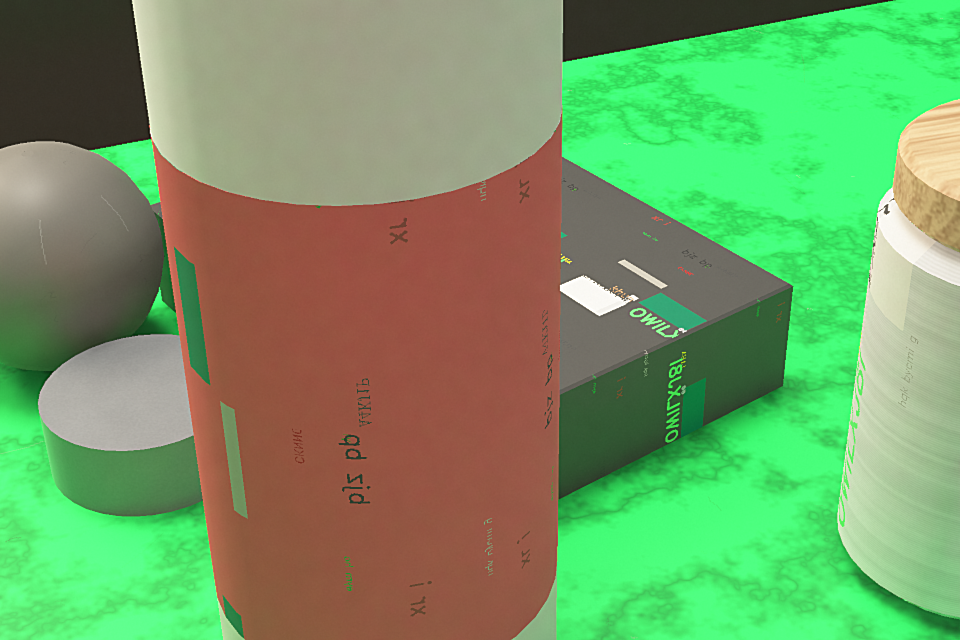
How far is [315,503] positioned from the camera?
303 millimetres

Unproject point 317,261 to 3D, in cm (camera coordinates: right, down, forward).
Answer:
(-2.8, -1.0, 27.3)

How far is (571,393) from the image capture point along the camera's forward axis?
42.0cm

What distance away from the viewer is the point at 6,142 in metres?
0.766

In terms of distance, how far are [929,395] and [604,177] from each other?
0.815 feet

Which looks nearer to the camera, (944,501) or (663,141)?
(944,501)

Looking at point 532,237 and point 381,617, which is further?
point 381,617

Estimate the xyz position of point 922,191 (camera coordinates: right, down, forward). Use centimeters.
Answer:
(9.5, -2.8, 34.7)

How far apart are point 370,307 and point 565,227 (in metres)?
0.218

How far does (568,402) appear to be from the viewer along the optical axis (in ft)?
1.380

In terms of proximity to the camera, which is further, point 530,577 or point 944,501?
point 944,501

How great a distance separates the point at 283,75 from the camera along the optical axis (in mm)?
255

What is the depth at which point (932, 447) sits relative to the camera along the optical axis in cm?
36.7

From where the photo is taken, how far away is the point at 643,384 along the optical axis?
43.7 centimetres

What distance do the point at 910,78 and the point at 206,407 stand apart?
1.436 feet

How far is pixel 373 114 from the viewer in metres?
0.258

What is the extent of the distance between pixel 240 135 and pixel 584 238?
230 millimetres
